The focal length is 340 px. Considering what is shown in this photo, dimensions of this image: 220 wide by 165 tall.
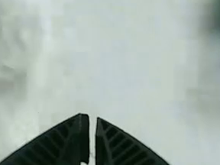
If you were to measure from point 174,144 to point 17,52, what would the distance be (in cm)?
10.6

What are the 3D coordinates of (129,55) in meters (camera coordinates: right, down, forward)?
(0.011, -0.016, 0.198)

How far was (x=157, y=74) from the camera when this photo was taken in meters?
0.199

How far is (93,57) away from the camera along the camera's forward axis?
198 mm

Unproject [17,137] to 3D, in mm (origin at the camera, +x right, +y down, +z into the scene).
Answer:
(-54, 32, 202)

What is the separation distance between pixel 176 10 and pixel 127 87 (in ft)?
0.170

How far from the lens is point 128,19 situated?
19.6 centimetres

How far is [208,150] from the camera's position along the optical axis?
20.2 cm

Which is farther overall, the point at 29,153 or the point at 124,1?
the point at 124,1

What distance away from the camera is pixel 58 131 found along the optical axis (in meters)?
0.122

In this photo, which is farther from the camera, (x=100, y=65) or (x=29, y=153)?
(x=100, y=65)

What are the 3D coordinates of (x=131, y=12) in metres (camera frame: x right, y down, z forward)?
(0.012, -0.040, 0.196)

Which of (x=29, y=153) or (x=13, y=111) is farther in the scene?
(x=13, y=111)

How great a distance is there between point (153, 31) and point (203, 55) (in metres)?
0.032

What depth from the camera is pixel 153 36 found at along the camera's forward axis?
0.646 feet

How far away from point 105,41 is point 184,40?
45mm

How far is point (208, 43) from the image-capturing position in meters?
0.197

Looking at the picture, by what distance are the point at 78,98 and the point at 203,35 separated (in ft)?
0.264

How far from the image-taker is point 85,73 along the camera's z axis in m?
0.199

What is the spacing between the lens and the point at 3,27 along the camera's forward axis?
0.649 ft

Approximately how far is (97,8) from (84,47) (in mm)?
23
